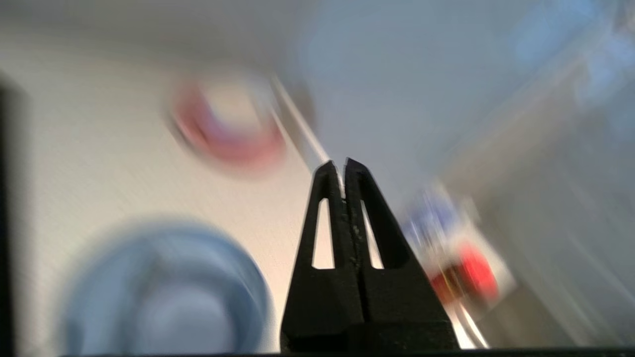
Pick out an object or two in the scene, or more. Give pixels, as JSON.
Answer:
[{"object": "blue plate", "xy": [163, 287]}]

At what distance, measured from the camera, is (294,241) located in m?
0.491
